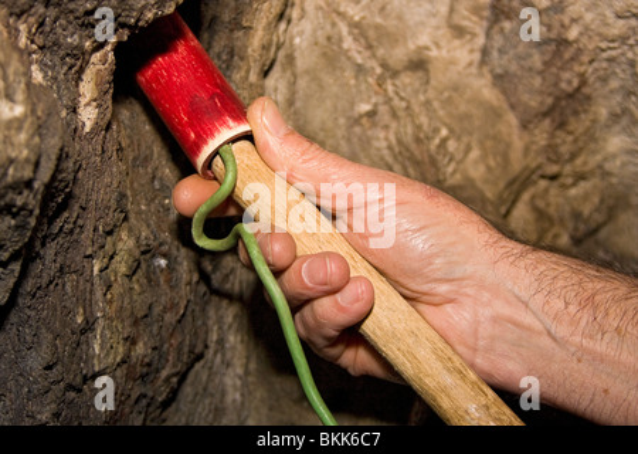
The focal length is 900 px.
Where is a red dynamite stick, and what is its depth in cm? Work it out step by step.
Position in the image: (189, 91)
Edge pixels: (155, 21), (213, 176)
Size in pixels = √((213 − 155)² + (176 − 21)²) = 165 px
Real size ≈ 7.5 cm
Distance = focal length × real size / size in pixels = 900 × 7.5 / 165 = 40.9 cm
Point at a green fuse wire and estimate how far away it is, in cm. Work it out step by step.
Position in the image: (262, 275)
Edge pixels: (220, 151), (331, 423)
Size in pixels = √((331 − 220)² + (423 − 151)²) = 294 px
Real size ≈ 13.5 cm
Distance = focal length × real size / size in pixels = 900 × 13.5 / 294 = 41.3 cm
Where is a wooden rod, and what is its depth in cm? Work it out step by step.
Position in the image: (386, 311)
Edge pixels: (233, 146), (491, 424)
Size in pixels = √((491 − 233)² + (424 − 146)²) = 379 px
Real size ≈ 17.1 cm
Distance = focal length × real size / size in pixels = 900 × 17.1 / 379 = 40.6 cm
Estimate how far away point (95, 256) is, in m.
0.440
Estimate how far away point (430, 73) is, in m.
0.506
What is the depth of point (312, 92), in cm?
51.6
